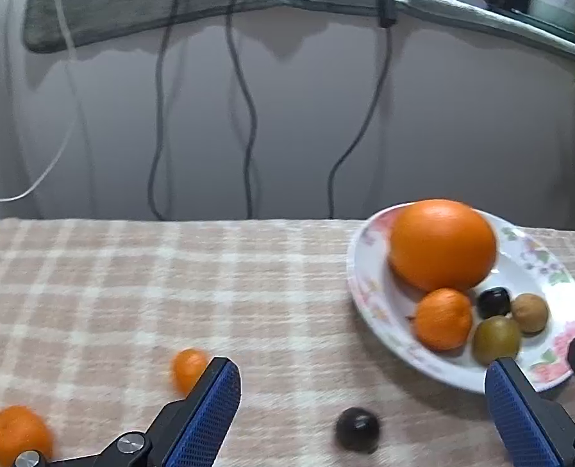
> How far away from the viewer does the dark plum at pixel (356, 430) sit? I need it in centimeters.
17.1 centimetres
> Is the surface at (177, 135) more in the foreground than the counter at pixel (127, 281)?
no
> Seen from the camera, which is farther off, the flowered plate at pixel (557, 281) or the surface at (487, 426)?
the flowered plate at pixel (557, 281)
> In this image, is the surface at (119, 319) over 9 centimetres away from the camera?
yes
> Which is the more faraway one, the surface at (383, 275) or the surface at (529, 193)?
the surface at (529, 193)
> What's the straight distance from the surface at (227, 256) over to the flowered plate at pixel (557, 281)? I need it in centimeters.
25.3 centimetres
> Distance of the surface at (227, 256) from the lens? I need it in centimeters.
28.9 centimetres
